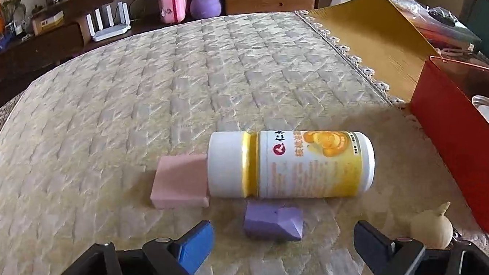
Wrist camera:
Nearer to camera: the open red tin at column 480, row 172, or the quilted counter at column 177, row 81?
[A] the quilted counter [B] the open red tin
[B]
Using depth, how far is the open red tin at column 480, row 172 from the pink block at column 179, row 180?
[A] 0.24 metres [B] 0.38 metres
[A]
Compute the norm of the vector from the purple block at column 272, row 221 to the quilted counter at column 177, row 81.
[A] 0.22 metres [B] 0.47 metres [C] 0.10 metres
[A]
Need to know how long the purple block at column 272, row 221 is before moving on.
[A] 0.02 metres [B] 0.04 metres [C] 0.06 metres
[B]
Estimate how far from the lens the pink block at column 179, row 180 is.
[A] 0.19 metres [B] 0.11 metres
[A]
